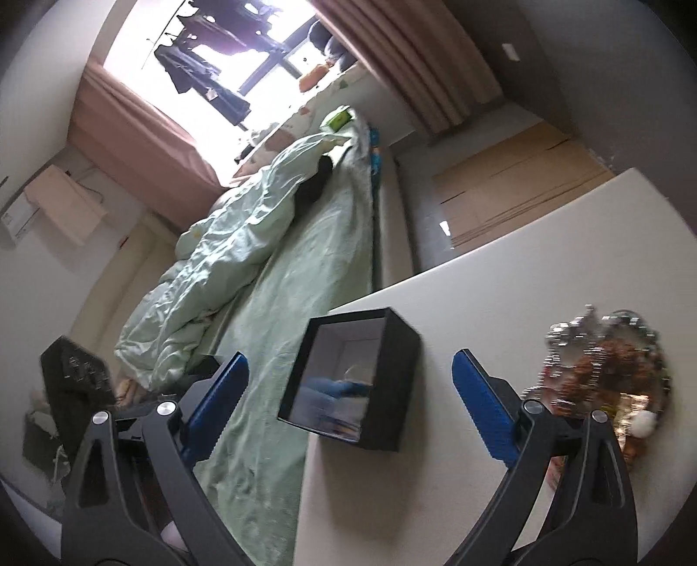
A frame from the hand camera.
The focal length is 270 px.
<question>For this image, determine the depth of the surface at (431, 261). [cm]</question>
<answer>About 92.9 cm.</answer>
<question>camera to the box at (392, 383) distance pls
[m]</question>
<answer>Depth: 0.202 m.</answer>
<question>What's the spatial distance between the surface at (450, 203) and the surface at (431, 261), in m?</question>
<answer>Looks like 0.290 m.</answer>
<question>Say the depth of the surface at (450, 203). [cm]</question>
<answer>I'd say 102.3 cm.</answer>
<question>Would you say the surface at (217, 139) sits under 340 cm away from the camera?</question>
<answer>Yes.</answer>
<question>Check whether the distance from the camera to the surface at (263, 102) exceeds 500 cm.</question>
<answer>No.</answer>
